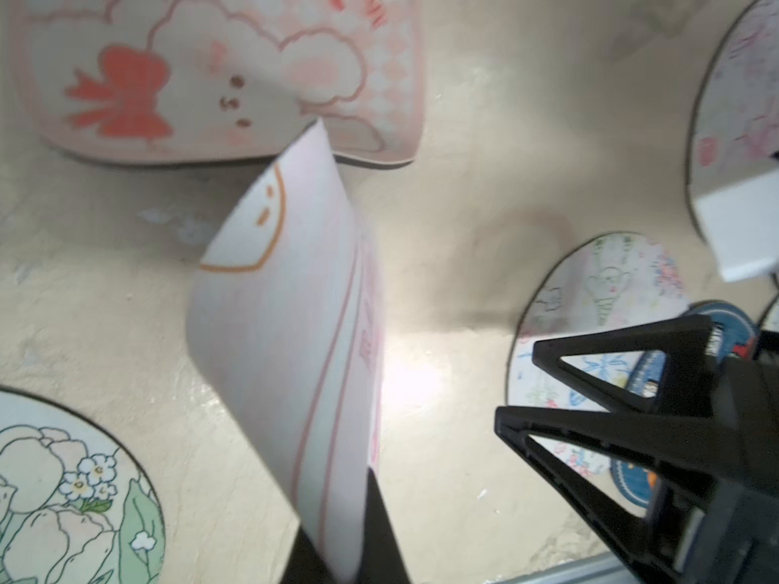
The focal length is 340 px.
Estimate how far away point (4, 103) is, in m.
0.14
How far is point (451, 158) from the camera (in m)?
0.19
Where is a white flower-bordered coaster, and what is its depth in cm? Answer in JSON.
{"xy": [26, 518], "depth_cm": 16.7}
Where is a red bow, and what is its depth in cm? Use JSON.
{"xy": [134, 70], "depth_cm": 14.3}
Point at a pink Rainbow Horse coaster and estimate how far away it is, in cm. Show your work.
Pixel: (174, 81)
Edge pixels: (17, 82), (423, 82)
Size in pixels = 423 - 17 = 406 px
Physical size ≈ 17.6 cm
Distance = focal length * physical size / size in pixels = 340 * 17.6 / 406 = 14.7 cm
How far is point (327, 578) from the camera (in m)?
0.06
